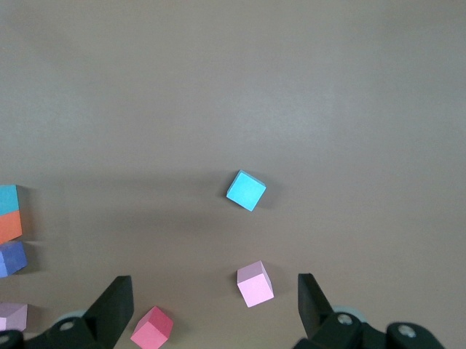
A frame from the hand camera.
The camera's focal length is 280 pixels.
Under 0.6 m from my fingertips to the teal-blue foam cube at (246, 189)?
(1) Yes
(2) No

(1)

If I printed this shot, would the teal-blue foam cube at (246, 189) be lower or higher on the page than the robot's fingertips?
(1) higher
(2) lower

(1)

